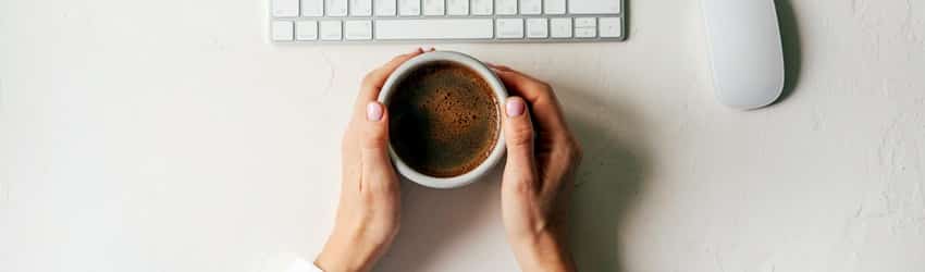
Seen from the camera, the coffee cup lies at a depth of 76 cm.
From the viewpoint of this photo, the keyboard key seen at (x=434, y=28) is 81 cm away.
The z-distance from the camera to the spot at pixel (x=553, y=73) is 82 cm.
Relative to the camera, the white ceramic mug sits at a depth of 76 cm.
